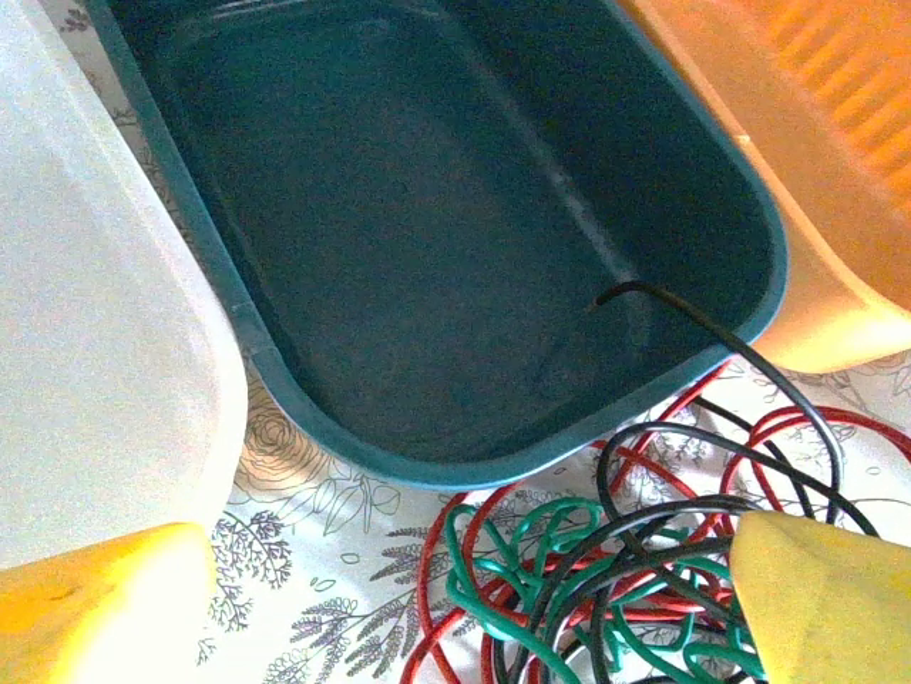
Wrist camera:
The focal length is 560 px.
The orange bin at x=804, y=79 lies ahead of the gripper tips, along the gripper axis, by 10.7 inches.
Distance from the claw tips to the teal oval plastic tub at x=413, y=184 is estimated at 6.6 inches.
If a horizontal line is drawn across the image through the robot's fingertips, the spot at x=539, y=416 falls above it.
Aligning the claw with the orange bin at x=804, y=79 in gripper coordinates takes 7.5 inches to the right and 2.8 inches up.
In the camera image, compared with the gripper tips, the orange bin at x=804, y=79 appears higher.
